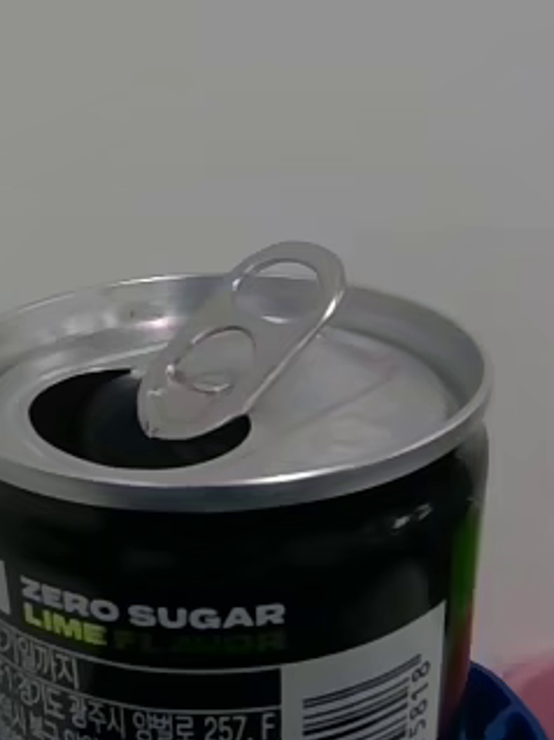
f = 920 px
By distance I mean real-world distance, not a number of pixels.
the spot at 336,38 to the spot at 524,275 straight line: 9.7 cm
real distance the spot at 541,240 to the spot at 455,129: 4.9 cm
range the spot at 26,15 to the spot at 492,161: 13.7 cm
depth at the spot at 455,129: 25.9 cm
the spot at 492,161 distance from viewpoint: 26.8 cm
